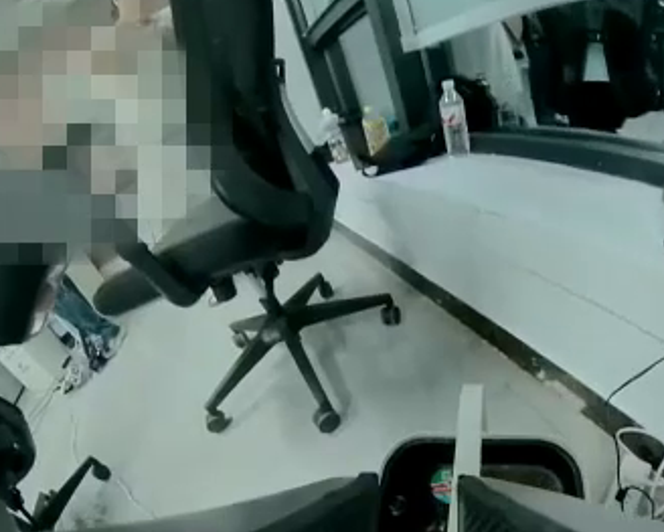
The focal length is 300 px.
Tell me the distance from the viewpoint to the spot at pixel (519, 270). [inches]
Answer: 19.7 in, roughly.
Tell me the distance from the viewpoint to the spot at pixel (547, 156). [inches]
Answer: 25.1 in, roughly.
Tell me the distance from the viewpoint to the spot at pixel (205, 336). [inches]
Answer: 56.2 in, roughly.
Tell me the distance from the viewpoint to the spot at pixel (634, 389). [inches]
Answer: 11.9 in, roughly.
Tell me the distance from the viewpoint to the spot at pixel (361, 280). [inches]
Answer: 50.1 in, roughly.
